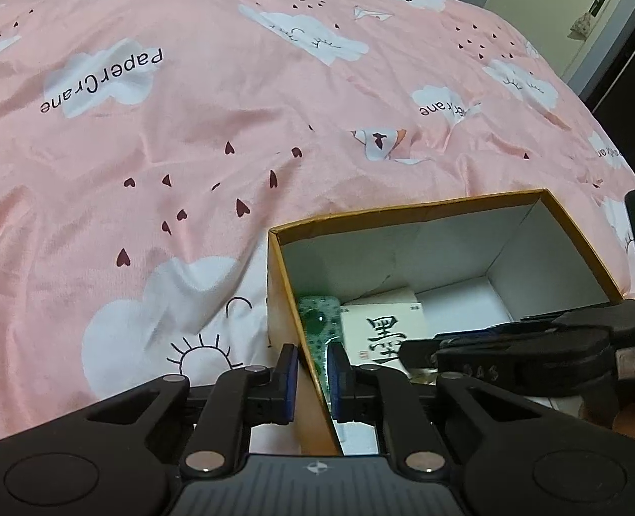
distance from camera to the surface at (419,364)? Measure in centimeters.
21.2 cm
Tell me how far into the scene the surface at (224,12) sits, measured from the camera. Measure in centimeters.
42.4 cm
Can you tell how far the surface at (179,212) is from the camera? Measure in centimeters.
29.9 cm
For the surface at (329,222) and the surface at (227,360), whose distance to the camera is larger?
The surface at (227,360)
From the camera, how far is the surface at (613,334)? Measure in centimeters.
11.5 cm
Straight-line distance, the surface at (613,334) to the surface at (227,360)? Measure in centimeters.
23.4 cm
